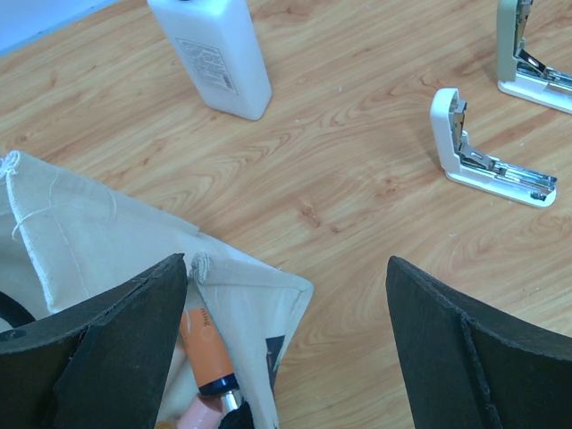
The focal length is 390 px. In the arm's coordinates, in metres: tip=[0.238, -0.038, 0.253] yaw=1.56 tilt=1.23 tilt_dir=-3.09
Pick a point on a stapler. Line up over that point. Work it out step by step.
Stapler: at (531, 80)
Going straight down, the gripper lands at: (327, 316)
Gap right in the picture ≈ 0.221 m
Gap up in the picture ≈ 0.235 m
Picture right, in the arm's axes = (cos(yaw), sin(yaw)) = (cos(1.56), sin(1.56)) = (0.011, 1.000)
Picture up, in the arm's axes = (-sin(yaw), cos(yaw)) = (-1.000, 0.011)
Move = gap right × picture right + gap up × picture up = 0.221 × (0.011, 1.000) + 0.235 × (-1.000, 0.011) = (-0.233, 0.224) m
New position = tip + move = (0.238, -0.038) + (-0.233, 0.224) = (0.005, 0.186) m
Length of the move = √((-0.233)² + 0.224²) = 0.323 m
Already lined up (within 0.02 m)? 0.323 ≥ 0.02, so no
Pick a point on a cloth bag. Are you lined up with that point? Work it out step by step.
Cloth bag: at (49, 236)
Going straight down, the gripper lands at: (327, 316)
Gap right in the picture ≈ -0.117 m
Gap up in the picture ≈ 0.019 m
Picture right, in the arm's axes = (cos(yaw), sin(yaw)) = (cos(1.56), sin(1.56)) = (0.011, 1.000)
Picture up, in the arm's axes = (-sin(yaw), cos(yaw)) = (-1.000, 0.011)
Move = gap right × picture right + gap up × picture up = -0.117 × (0.011, 1.000) + 0.019 × (-1.000, 0.011) = (-0.020, -0.117) m
New position = tip + move = (0.238, -0.038) + (-0.020, -0.117) = (0.218, -0.155) m
Length of the move = √((-0.020)² + (-0.117)²) = 0.119 m
Lined up (within 0.02 m)? 0.119 ≥ 0.02, so no
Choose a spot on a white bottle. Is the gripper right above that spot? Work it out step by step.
White bottle: at (207, 26)
Going straight down, the gripper lands at: (327, 316)
Gap right in the picture ≈ -0.083 m
Gap up in the picture ≈ 0.224 m
Picture right, in the arm's axes = (cos(yaw), sin(yaw)) = (cos(1.56), sin(1.56)) = (0.011, 1.000)
Picture up, in the arm's axes = (-sin(yaw), cos(yaw)) = (-1.000, 0.011)
Move = gap right × picture right + gap up × picture up = -0.083 × (0.011, 1.000) + 0.224 × (-1.000, 0.011) = (-0.225, -0.081) m
New position = tip + move = (0.238, -0.038) + (-0.225, -0.081) = (0.013, -0.119) m
Length of the move = √((-0.225)² + (-0.081)²) = 0.239 m
Lined up (within 0.02 m)? 0.239 ≥ 0.02, so no
